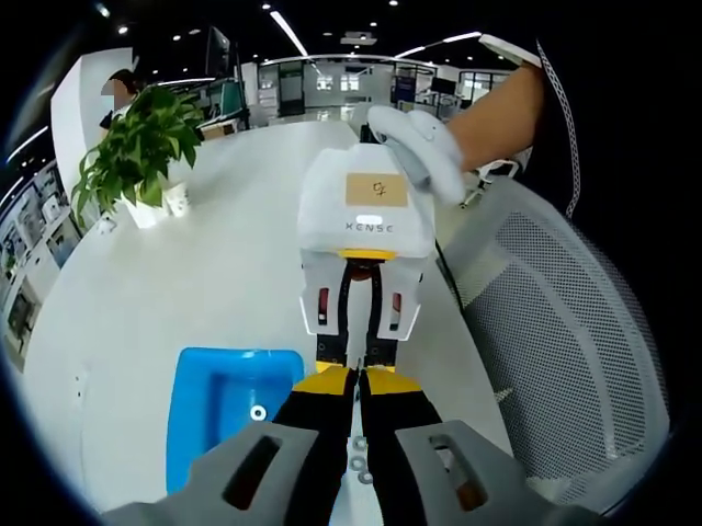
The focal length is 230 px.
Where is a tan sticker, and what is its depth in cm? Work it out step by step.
Location: (366, 189)
Endpoints: (347, 190), (406, 190)
Apparent span = 406 - 347 = 59 px
Actual span ≈ 2.5 cm
Depth = focal length * actual span / apparent span = 230 * 2.5 / 59 = 9.7 cm
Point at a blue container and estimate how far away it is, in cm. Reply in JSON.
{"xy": [221, 382], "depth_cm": 18.7}
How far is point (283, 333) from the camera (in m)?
0.243
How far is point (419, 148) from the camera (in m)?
0.090
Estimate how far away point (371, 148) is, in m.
0.098
